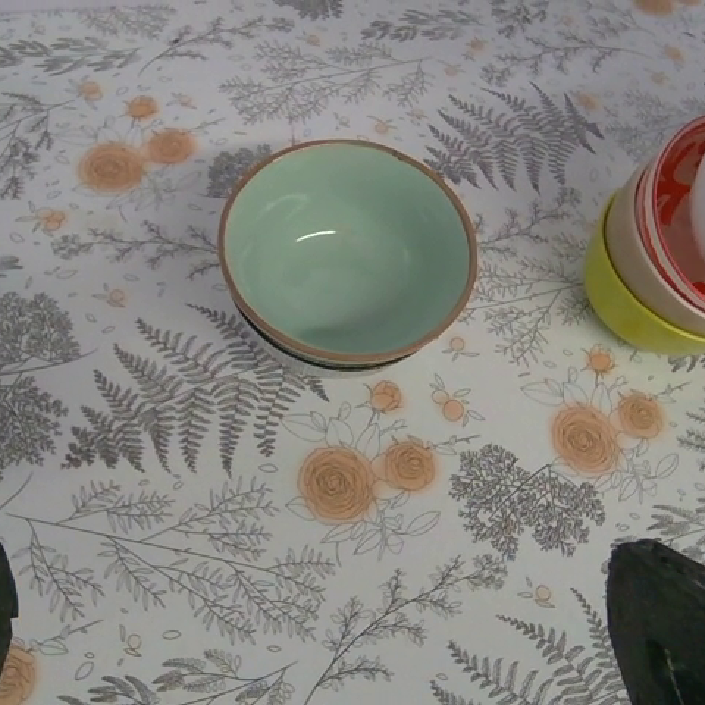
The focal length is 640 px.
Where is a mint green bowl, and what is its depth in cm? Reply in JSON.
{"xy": [345, 231], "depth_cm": 33.8}
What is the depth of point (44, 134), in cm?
40.3
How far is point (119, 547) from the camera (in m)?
0.301
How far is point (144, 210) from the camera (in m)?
0.387
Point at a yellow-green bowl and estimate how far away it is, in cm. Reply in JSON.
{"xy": [627, 316], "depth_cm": 35.3}
